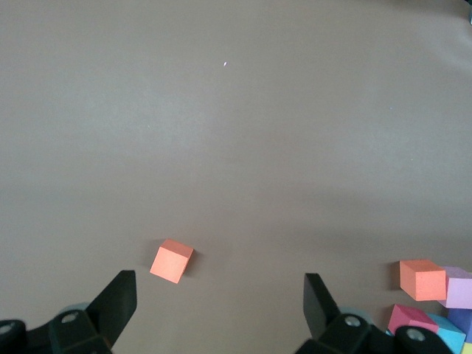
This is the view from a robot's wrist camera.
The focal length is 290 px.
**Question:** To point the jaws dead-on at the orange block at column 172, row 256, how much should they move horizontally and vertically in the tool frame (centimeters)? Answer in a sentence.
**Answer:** It's 12.2 cm left and 12.7 cm down in the gripper's frame.

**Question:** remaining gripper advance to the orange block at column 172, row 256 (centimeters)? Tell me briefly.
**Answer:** The orange block at column 172, row 256: 40.2 cm.

